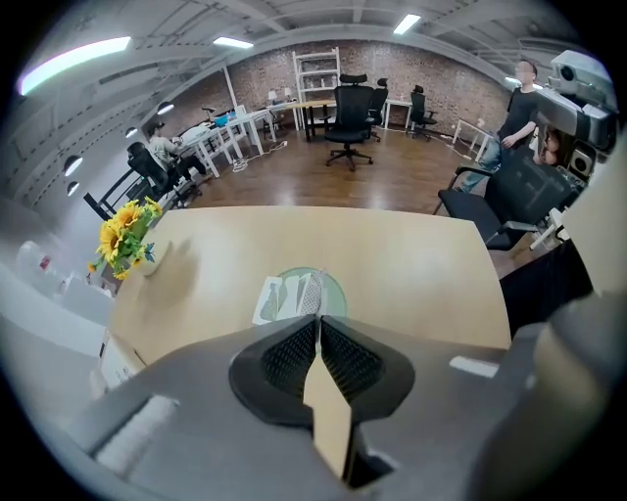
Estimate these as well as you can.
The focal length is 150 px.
In camera coordinates, the surface at (273, 236) has a depth of 0.3 meters.
From the lens, the surface at (303, 165) is about 2.0 meters away.
Between the surface at (303, 165) and the surface at (268, 119), the distance is 1.9 meters.
The camera is separated from the surface at (321, 238) by 0.3 meters.
From where the picture was taken, the surface at (266, 170) is about 2.1 meters away.
Behind the surface at (413, 195), at a greater camera distance, sits the surface at (268, 119), by 1.1 meters.
